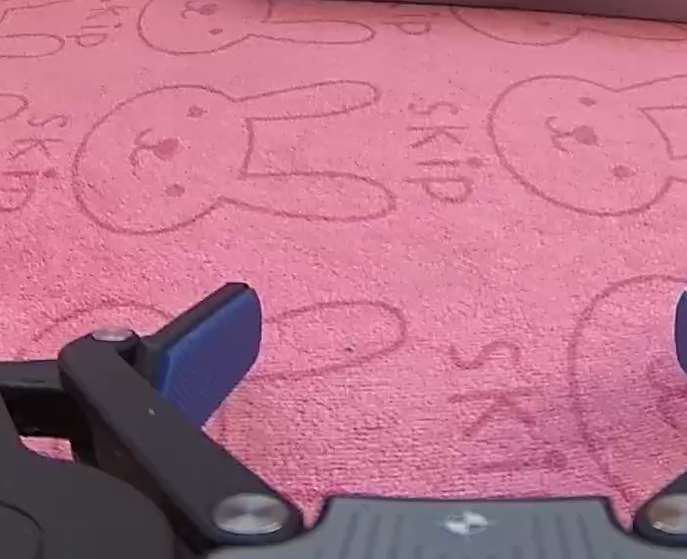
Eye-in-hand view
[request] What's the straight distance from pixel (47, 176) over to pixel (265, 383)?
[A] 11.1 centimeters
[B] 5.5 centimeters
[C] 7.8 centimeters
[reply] [A] 11.1 centimeters
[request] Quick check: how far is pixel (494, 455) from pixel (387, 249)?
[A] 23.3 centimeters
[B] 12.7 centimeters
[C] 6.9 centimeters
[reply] [C] 6.9 centimeters
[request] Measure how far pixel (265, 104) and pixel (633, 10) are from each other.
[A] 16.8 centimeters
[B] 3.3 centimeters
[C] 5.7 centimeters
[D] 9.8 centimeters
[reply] [A] 16.8 centimeters
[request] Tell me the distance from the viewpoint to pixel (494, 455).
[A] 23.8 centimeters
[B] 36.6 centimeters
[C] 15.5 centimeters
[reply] [C] 15.5 centimeters
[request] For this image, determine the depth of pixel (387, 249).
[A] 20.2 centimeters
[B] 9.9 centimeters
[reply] [A] 20.2 centimeters
